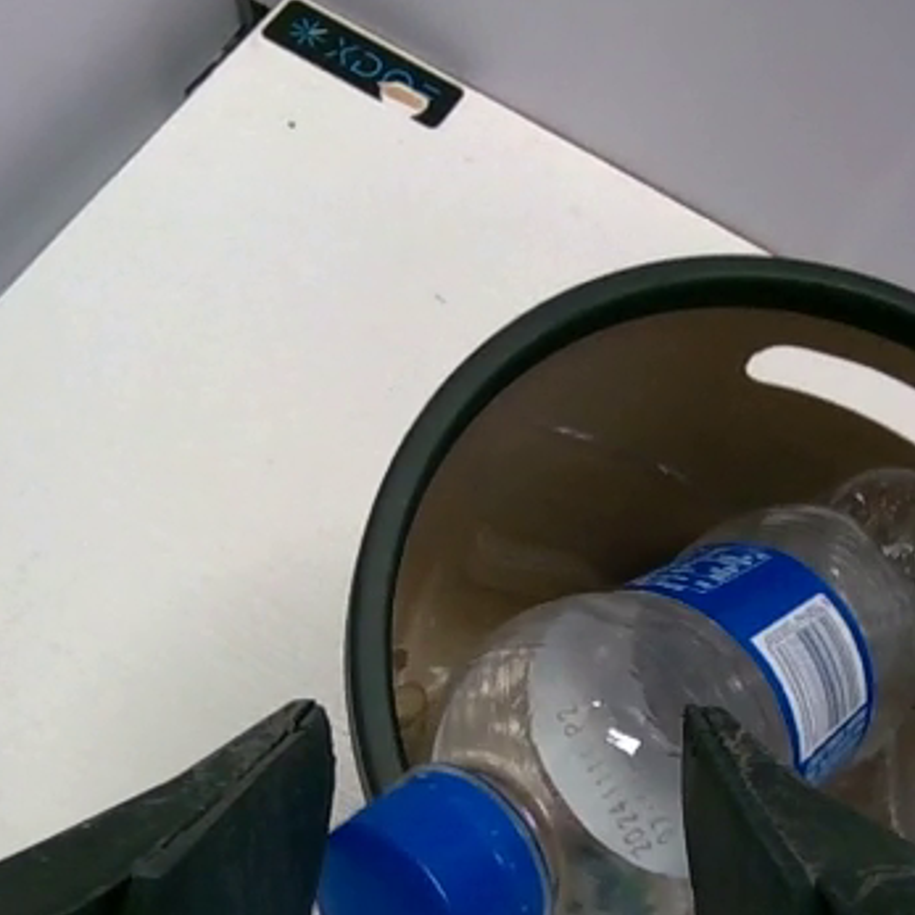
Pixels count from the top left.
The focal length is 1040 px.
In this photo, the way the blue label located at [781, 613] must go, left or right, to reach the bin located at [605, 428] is left.
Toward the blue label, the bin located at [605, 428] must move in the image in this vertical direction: down.
